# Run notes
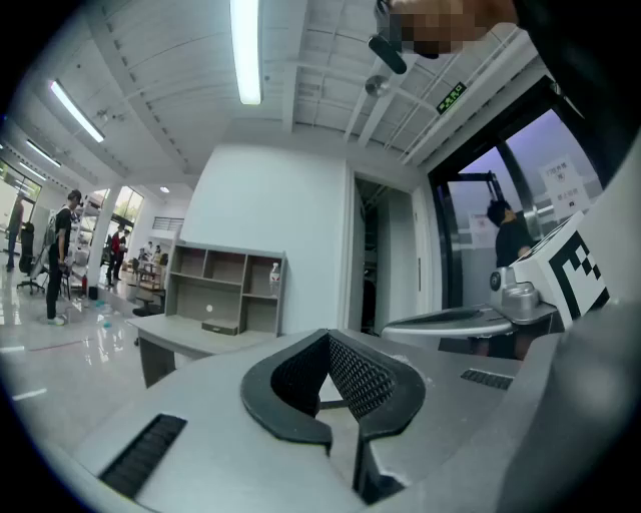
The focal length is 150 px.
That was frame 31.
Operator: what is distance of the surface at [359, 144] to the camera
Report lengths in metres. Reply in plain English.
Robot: Looks like 1.54 metres.
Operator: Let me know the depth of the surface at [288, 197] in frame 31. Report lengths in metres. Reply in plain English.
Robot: The camera is 1.23 metres from the surface at [288, 197] in frame 31.
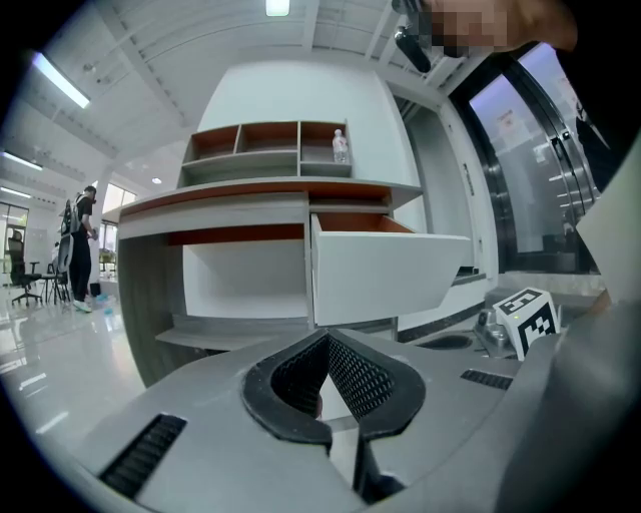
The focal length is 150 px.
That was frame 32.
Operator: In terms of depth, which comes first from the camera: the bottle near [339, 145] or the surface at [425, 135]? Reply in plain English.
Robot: The bottle near [339, 145] is the nearer one.
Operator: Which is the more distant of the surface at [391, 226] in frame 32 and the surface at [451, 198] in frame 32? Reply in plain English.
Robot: The surface at [451, 198] in frame 32, I'd say.
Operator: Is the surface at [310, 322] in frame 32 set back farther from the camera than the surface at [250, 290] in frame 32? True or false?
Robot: false
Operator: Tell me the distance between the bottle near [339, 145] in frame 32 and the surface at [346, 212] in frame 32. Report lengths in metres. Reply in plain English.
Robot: Around 0.52 metres, point to point.
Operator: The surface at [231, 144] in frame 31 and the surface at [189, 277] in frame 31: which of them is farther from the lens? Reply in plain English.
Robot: That's the surface at [231, 144] in frame 31.
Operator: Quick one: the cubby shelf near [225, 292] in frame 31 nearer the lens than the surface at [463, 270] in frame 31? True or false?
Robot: true
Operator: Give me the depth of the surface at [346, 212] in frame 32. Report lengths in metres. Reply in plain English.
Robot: Maybe 0.35 metres.
